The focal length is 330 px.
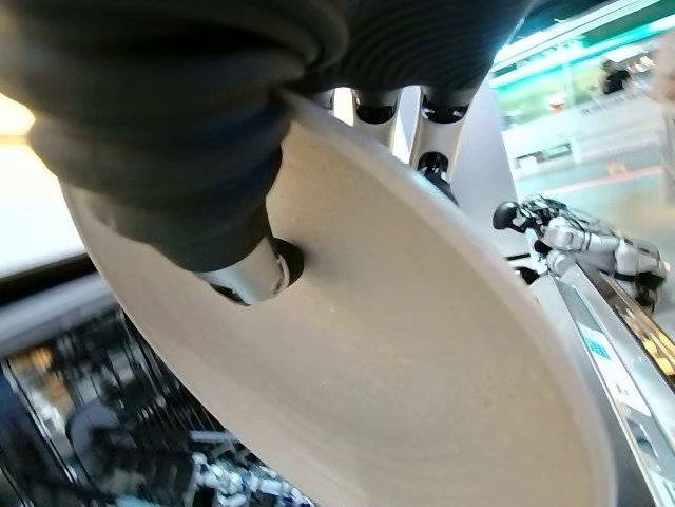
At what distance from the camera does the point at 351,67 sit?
0.065 meters

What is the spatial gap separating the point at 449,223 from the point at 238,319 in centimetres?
11.9

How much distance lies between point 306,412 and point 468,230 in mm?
139

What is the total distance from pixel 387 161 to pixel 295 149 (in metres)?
0.026

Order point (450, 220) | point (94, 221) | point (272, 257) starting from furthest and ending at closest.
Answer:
point (94, 221), point (272, 257), point (450, 220)

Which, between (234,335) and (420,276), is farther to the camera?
(234,335)

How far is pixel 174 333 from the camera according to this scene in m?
0.172

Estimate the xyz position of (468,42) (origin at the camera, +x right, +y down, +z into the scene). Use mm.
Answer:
(28, -44, 65)

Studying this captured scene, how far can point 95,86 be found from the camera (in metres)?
0.041

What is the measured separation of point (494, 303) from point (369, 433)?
0.105 m

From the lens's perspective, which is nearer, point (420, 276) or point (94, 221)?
point (420, 276)

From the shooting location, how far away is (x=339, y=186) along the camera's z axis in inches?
3.37

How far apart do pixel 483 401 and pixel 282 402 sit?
10.7 cm

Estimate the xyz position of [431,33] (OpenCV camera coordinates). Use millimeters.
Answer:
(20, -43, 61)

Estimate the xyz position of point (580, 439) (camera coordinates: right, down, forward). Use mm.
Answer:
(64, 42, 84)

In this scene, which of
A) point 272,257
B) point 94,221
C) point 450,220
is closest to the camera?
point 450,220

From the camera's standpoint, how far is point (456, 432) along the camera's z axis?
124 millimetres

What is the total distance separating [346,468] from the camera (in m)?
0.169

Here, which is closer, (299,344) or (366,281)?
(366,281)

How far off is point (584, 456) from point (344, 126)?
98mm

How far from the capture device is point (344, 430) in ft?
0.541

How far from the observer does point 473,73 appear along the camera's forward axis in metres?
0.077

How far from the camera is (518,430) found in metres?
0.101
